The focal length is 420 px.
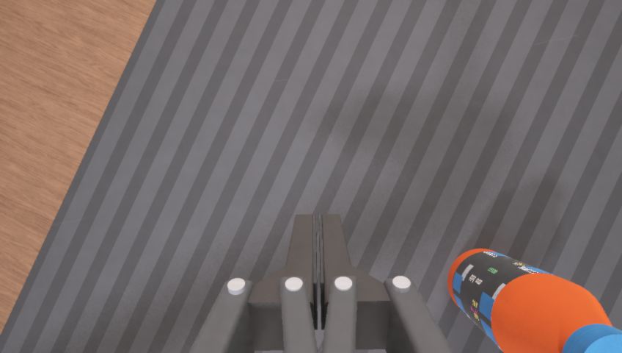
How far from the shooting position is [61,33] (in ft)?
3.845

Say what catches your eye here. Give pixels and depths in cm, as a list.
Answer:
- bottle [529, 306]: 20.0 cm

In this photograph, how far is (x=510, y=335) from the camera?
205mm

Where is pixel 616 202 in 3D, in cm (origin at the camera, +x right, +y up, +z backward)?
(23.1, -1.9, -31.5)

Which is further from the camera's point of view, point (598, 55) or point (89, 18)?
point (89, 18)

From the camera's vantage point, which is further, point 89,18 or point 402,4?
point 89,18

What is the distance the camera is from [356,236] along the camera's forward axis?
0.330 metres

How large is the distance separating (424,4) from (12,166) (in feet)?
4.119

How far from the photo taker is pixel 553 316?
188 millimetres

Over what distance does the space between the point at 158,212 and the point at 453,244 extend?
0.781 ft

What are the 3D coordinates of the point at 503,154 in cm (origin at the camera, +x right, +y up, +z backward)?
(14.9, 1.7, -32.3)

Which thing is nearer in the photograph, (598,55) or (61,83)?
(598,55)

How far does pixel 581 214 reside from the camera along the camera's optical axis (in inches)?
12.48

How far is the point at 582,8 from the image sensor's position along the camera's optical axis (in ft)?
1.058

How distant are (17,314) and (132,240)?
0.386 ft

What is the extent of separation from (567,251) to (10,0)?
4.848 feet

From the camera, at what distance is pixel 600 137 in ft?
1.043

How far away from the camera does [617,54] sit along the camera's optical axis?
1.047 feet
